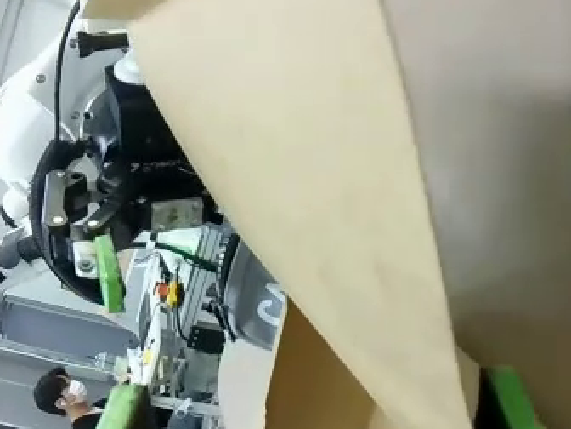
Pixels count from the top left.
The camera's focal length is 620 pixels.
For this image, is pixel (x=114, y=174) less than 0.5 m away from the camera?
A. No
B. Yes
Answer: B.
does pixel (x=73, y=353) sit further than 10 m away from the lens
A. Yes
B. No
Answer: B.
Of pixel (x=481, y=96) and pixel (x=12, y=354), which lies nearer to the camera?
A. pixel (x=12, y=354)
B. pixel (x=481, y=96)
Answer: B.
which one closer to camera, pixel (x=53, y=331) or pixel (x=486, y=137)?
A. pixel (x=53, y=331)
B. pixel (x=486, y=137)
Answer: B.
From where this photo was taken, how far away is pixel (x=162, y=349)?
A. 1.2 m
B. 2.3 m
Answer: B.
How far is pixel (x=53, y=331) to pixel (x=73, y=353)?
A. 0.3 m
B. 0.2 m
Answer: A.
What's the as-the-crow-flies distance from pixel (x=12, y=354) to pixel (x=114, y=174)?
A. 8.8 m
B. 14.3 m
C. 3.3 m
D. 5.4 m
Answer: D.
